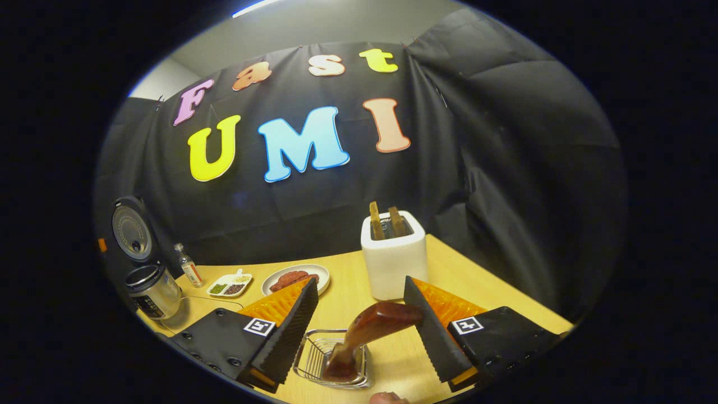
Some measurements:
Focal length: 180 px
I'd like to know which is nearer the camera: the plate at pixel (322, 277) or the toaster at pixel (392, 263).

the toaster

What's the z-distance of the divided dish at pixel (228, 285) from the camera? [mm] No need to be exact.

421 mm

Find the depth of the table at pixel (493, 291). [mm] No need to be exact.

252 mm

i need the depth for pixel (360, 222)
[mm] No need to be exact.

702 mm

